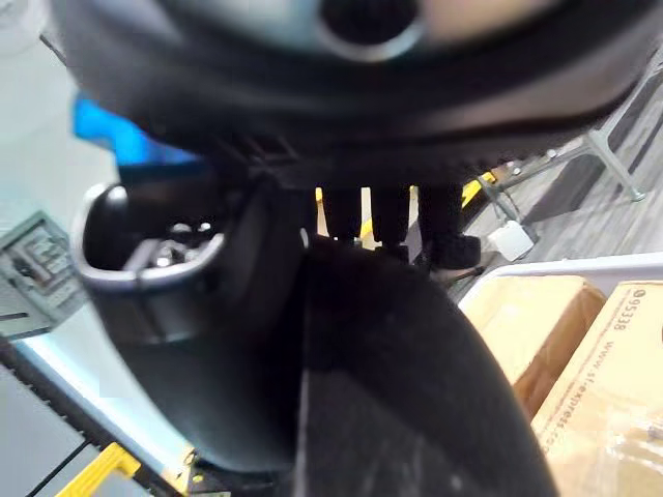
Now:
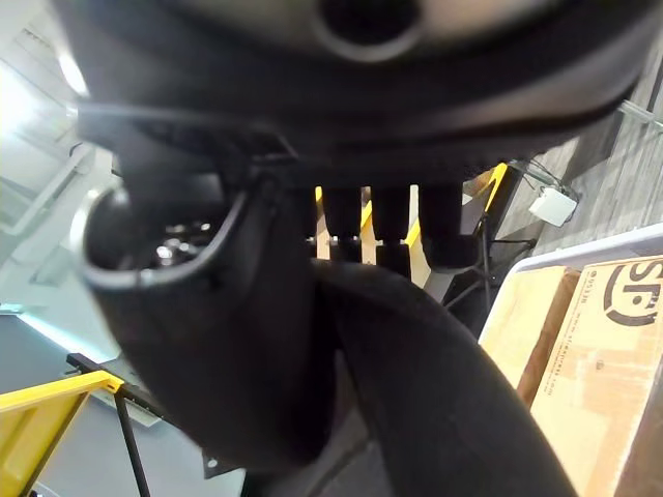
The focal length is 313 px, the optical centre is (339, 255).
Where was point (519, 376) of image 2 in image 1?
hidden
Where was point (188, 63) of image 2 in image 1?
on the gripper
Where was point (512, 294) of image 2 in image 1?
[492, 300]
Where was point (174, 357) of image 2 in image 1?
on the gripper
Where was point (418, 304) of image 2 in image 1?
on the gripper
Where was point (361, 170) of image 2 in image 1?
on the gripper
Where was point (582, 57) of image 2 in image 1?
on the gripper
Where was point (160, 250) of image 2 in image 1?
moved
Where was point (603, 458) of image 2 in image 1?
out of view
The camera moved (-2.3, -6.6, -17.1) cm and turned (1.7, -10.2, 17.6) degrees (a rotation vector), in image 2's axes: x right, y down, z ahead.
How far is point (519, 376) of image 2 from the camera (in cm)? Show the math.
Match in image 1: hidden, so can't triangulate
Estimated depth ≈ 40.6 cm
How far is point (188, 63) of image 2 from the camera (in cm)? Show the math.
Match in image 1: it moves with the camera, so can't triangulate
Estimated depth ≈ 4.2 cm
